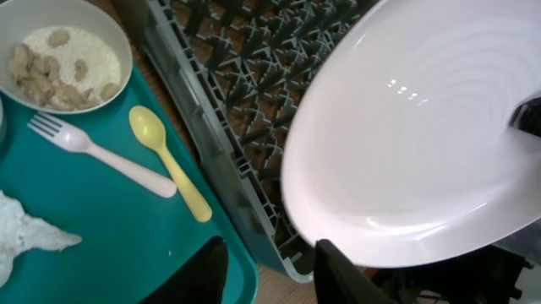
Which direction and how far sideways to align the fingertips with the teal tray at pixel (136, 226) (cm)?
Left: 15 cm

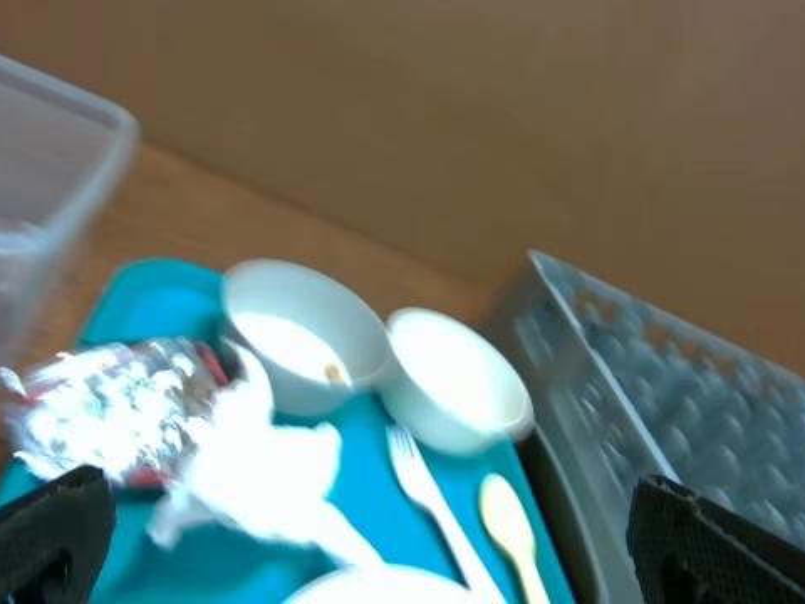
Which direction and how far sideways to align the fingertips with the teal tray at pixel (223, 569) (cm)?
Left: 7 cm

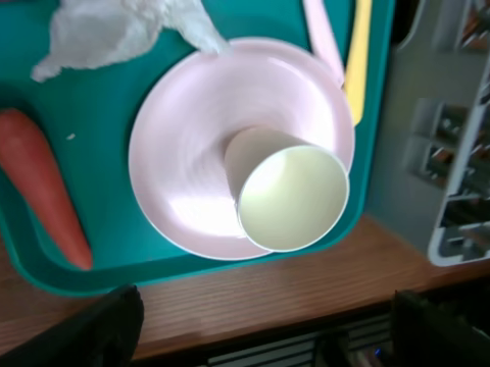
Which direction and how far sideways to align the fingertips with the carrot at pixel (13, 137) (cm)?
Left: 15 cm

